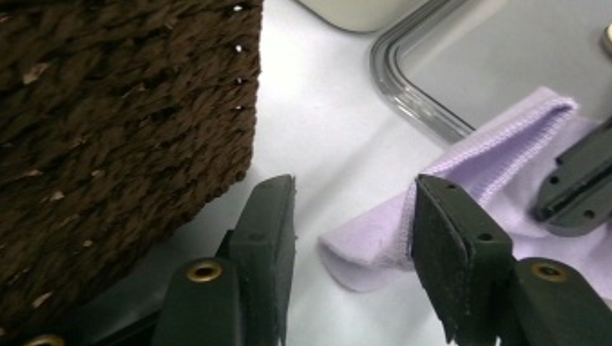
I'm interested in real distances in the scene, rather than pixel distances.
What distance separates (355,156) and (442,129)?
1.80 inches

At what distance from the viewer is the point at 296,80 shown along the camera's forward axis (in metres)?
0.180

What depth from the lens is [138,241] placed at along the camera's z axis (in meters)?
0.115

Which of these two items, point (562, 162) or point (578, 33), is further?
point (578, 33)

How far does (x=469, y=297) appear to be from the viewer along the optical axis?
66 millimetres

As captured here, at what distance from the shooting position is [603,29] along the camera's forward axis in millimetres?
240

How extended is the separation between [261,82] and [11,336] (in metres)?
0.124

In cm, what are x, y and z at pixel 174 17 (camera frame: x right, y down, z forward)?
(-2.3, -2.8, 7.2)

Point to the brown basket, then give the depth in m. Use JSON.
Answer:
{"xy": [69, 102], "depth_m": 0.068}

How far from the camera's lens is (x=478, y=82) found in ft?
0.651

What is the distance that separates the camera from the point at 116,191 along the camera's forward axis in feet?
0.321

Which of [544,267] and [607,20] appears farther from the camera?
[607,20]

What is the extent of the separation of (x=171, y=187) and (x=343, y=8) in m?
0.126

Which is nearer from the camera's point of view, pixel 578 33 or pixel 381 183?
pixel 381 183

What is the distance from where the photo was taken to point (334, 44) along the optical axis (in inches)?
7.70

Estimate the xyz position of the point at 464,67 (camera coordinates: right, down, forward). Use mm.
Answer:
(82, -54, 201)

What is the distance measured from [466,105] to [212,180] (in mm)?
129

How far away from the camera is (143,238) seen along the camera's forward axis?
0.384 feet
